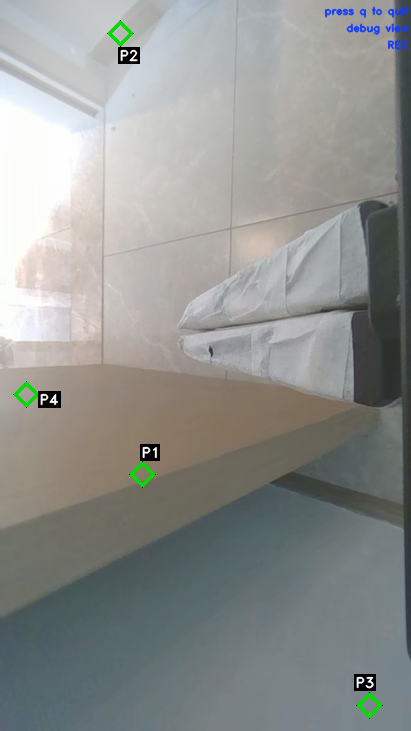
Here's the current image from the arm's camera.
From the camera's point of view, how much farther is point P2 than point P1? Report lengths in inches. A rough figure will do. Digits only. 35
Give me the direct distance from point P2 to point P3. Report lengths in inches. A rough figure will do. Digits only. 67
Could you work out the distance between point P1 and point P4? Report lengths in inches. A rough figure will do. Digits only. 19
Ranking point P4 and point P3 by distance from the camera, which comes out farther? point P4
